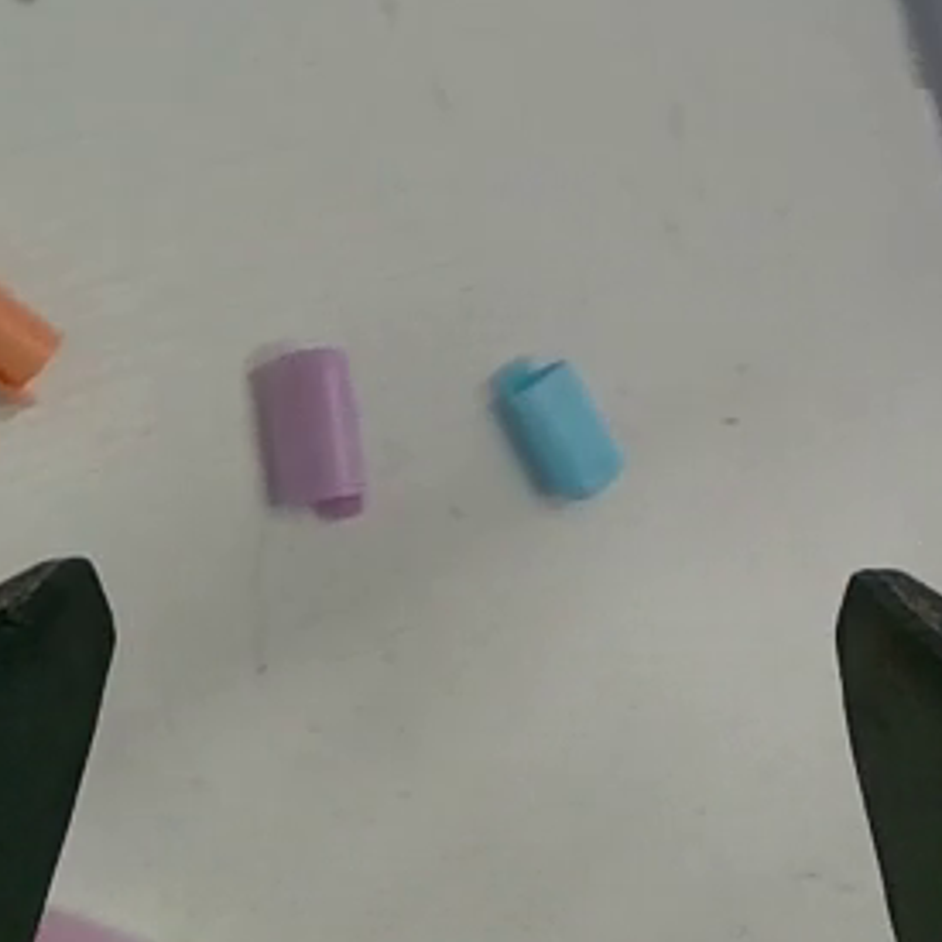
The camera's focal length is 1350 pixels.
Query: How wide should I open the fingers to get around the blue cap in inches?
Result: 1.1 inches
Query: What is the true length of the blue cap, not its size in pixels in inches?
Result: 1.9 inches
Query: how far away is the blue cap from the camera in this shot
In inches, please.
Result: 16.0 inches
